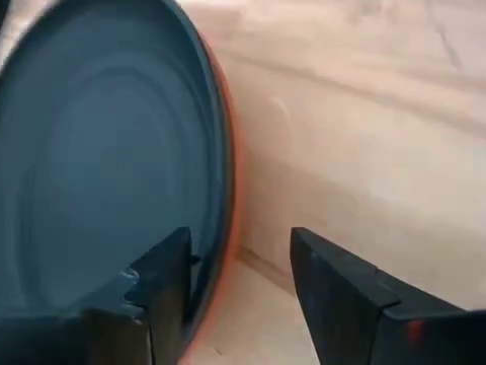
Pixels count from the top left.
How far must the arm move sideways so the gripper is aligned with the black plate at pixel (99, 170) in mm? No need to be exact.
left by 69 millimetres
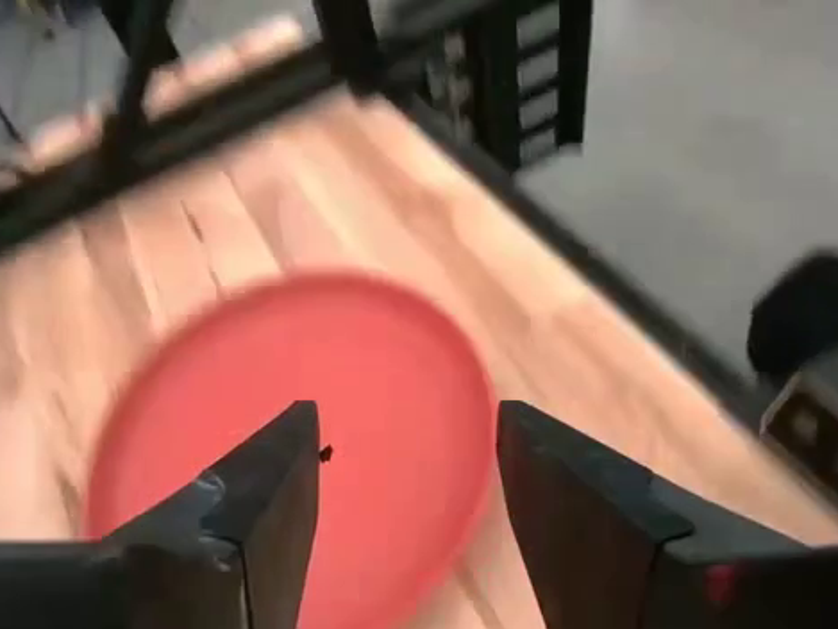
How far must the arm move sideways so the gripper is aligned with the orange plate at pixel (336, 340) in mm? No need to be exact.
left by 27 millimetres
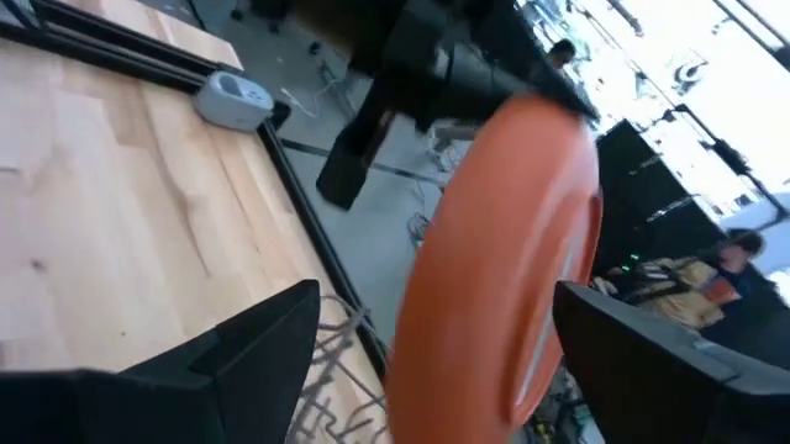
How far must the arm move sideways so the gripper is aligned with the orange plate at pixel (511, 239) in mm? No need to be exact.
right by 28 millimetres
